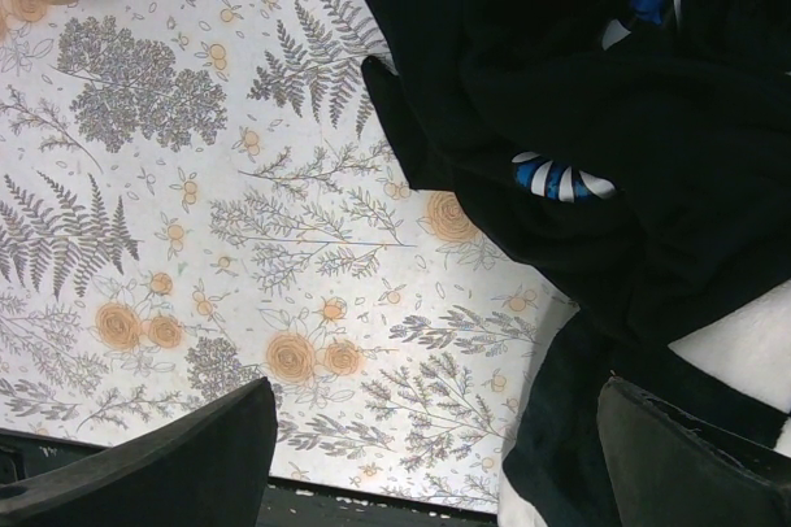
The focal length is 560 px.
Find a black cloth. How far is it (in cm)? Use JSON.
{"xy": [752, 165], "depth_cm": 21.4}
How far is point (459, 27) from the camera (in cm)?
30.3
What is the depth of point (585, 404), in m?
0.323
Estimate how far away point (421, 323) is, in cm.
41.4
